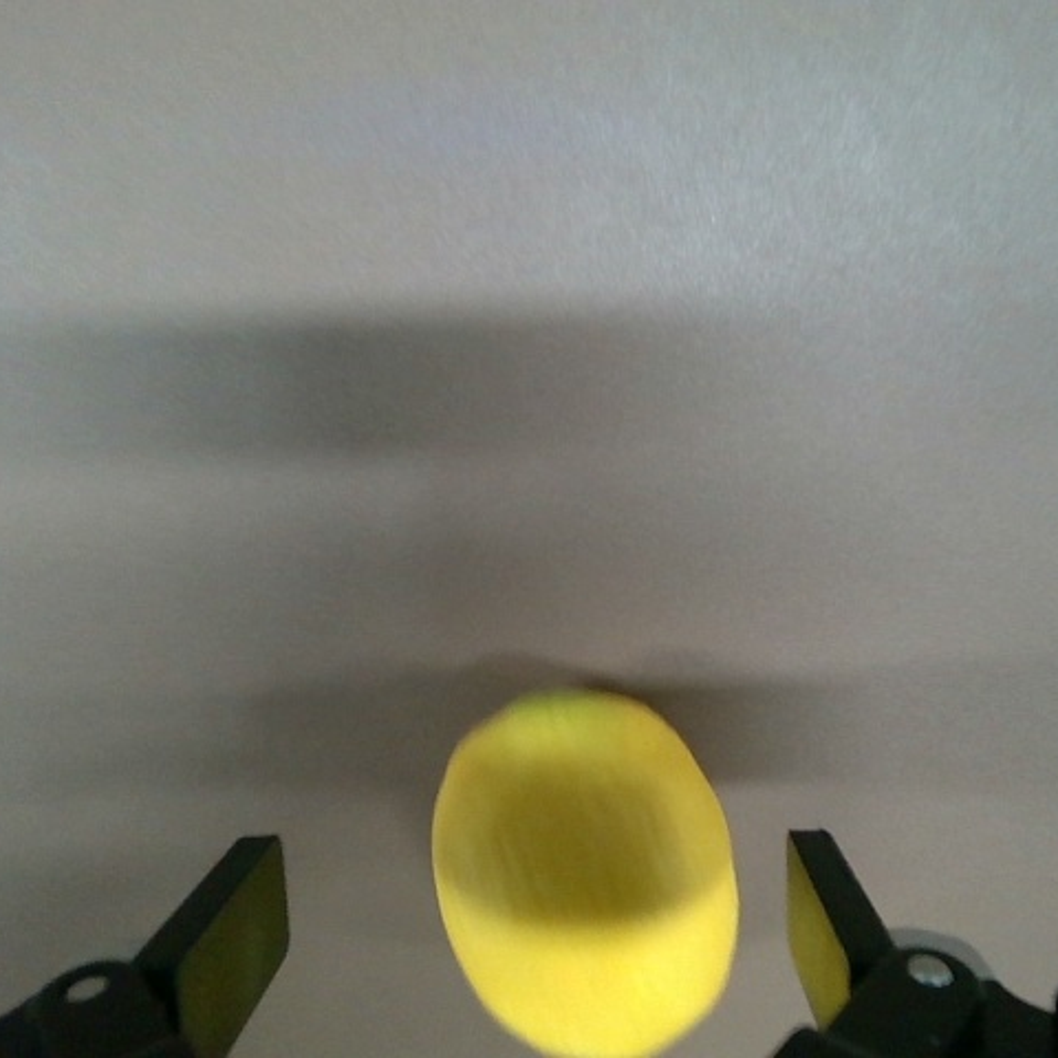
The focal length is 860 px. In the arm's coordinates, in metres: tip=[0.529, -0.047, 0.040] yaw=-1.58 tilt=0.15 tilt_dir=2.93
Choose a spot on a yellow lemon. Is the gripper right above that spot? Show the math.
Yellow lemon: pixel (585, 871)
Going straight down, the gripper lands at: (538, 843)
Error right in the image ≈ 0.009 m
Error up in the image ≈ 0.002 m
Image right, in the arm's axes = (cos(yaw), sin(yaw)) = (cos(-1.58), sin(-1.58)) = (-0.009, -1.000)
Image up, in the arm's axes = (-sin(yaw), cos(yaw)) = (1.000, -0.009)
Move = error right · image right + error up · image up = 0.009 · (-0.009, -1.000) + 0.002 · (1.000, -0.009) = (0.002, -0.009) m
Target = tip + move = (0.529, -0.047) + (0.002, -0.009) = (0.531, -0.056) m
Length of the move = √(0.002² + (-0.009)²) = 0.009 m
Lined up (within 0.02 m)? 0.009 < 0.02, so yes
